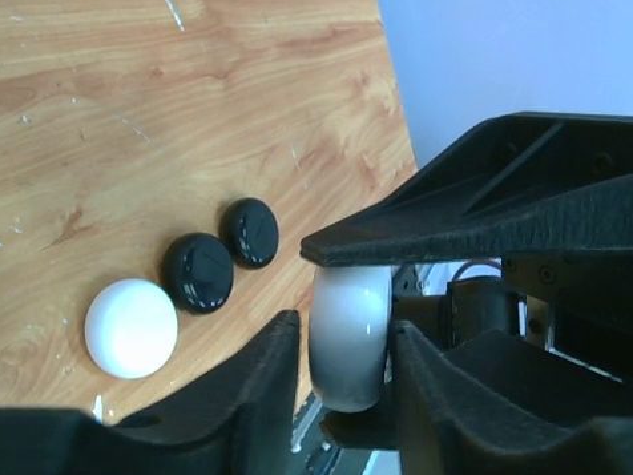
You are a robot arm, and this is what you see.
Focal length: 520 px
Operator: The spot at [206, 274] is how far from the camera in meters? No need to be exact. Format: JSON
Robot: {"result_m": 0.30}
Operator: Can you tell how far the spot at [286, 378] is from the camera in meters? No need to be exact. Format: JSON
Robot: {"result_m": 0.11}
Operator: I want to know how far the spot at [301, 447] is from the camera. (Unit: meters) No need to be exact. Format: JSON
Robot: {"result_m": 0.40}
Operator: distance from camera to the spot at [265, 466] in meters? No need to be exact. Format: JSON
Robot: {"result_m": 0.08}
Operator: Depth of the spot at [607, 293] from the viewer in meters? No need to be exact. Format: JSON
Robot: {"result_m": 0.15}
